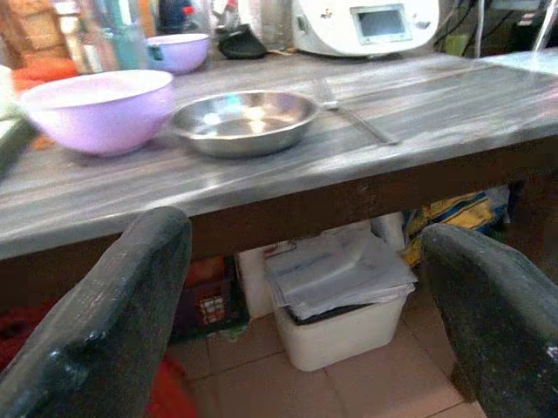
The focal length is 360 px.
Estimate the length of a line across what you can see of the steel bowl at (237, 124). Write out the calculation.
Actual span ~ 13.9 cm
Edges: (174, 129), (314, 118)
Apparent span = sqrt((314 - 174)**2 + (129 - 118)**2) = 140 px
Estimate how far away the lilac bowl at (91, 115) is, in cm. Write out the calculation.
Actual span ~ 13.0 cm
Edges: (34, 123), (172, 105)
Apparent span = sqrt((172 - 34)**2 + (123 - 105)**2) = 139 px
Depth = focal length * actual span / apparent span = 360 * 13.0 / 139 = 33.7 cm
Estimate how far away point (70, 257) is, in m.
0.27
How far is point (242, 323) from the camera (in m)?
1.05
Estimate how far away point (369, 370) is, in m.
0.93
